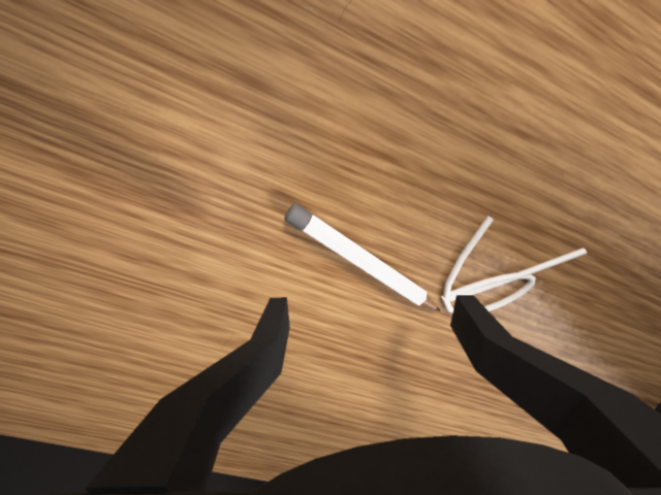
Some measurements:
The camera sees the pencil near <356, 255> at a depth of 138mm.
From where the picture was taken, the spot at <28, 90> is about 109mm away.
The scene depth at the spot at <160, 111> is 114mm.
Between the pencil near <356, 255> and the spot at <371, 178>, the distance is 36mm.
Of the spot at <36, 378> and the spot at <451, 110>, the shallower in depth is the spot at <451, 110>.
Of the spot at <371, 178> and the spot at <321, 24>, nearest the camera position is the spot at <321, 24>.
